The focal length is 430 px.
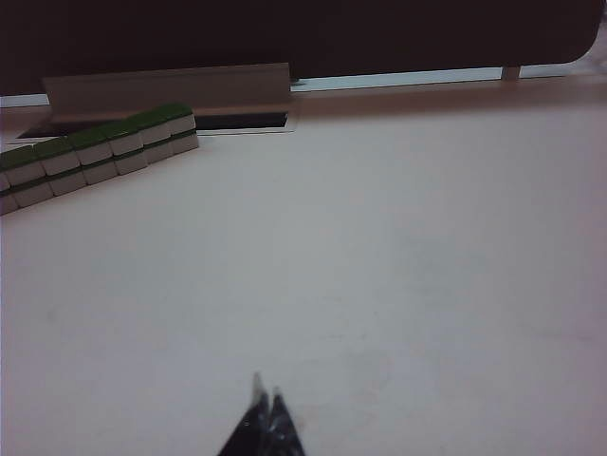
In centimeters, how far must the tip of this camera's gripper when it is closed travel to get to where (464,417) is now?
16.2

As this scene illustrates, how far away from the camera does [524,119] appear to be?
51.8 centimetres

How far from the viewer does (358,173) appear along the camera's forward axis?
1.442ft

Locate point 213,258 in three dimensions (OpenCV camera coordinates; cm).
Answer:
(-7.5, 2.5, 34.2)

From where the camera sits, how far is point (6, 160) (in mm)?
426

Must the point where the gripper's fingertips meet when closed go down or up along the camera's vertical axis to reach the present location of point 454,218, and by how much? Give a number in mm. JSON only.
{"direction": "up", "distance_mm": 44}

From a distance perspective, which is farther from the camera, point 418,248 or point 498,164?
point 498,164

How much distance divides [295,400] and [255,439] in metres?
0.164

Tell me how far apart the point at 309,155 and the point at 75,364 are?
1.016ft

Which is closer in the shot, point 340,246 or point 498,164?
point 340,246

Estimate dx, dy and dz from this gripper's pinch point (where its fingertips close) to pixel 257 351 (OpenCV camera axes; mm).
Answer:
(-22, 39, 167)

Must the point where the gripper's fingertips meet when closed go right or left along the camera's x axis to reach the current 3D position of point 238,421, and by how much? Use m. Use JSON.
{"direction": "left", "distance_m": 0.028}

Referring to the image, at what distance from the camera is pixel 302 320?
281mm

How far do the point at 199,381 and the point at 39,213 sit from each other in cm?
28.6

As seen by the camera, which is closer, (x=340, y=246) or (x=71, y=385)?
(x=71, y=385)

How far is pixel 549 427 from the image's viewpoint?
211 millimetres

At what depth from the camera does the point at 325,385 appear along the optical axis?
241 mm

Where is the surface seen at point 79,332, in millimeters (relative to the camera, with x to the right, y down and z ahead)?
(-153, 70, 288)

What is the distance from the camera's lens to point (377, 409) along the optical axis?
0.226 meters

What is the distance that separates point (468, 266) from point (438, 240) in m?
0.035

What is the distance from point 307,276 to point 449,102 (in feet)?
1.267

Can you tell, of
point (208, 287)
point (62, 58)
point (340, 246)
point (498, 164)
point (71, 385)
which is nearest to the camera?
point (71, 385)

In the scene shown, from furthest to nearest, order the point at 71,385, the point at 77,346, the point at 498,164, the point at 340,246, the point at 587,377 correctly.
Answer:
the point at 498,164
the point at 340,246
the point at 77,346
the point at 71,385
the point at 587,377

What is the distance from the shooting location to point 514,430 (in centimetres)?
21.1

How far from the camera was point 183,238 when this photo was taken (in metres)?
0.368

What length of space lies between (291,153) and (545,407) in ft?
1.154

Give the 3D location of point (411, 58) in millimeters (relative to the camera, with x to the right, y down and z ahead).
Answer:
(146, -240, 618)
